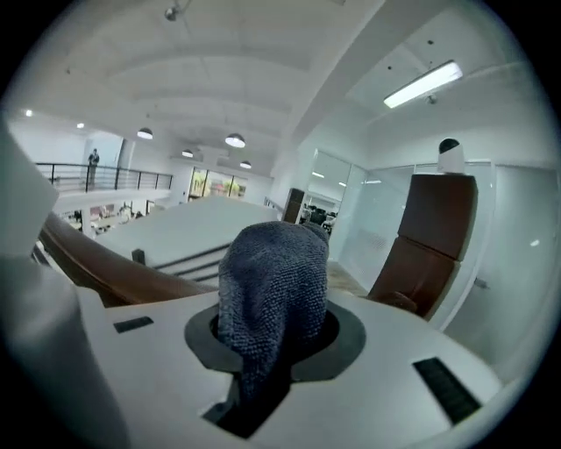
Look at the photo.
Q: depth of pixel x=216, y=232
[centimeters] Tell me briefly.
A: The depth of pixel x=216, y=232 is 151.2 centimeters.
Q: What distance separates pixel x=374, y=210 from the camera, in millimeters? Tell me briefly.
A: The depth of pixel x=374, y=210 is 2285 millimeters.
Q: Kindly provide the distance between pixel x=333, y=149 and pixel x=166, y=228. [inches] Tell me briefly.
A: Measured in 3D, the distance from pixel x=333, y=149 to pixel x=166, y=228 is 125.4 inches.
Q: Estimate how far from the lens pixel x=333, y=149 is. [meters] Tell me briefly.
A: The distance between the lens and pixel x=333, y=149 is 2.424 meters.
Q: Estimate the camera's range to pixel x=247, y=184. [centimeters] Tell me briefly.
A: Along the camera's viewing axis, pixel x=247, y=184 is 698.7 centimeters out.
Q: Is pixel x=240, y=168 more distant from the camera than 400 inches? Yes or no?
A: no
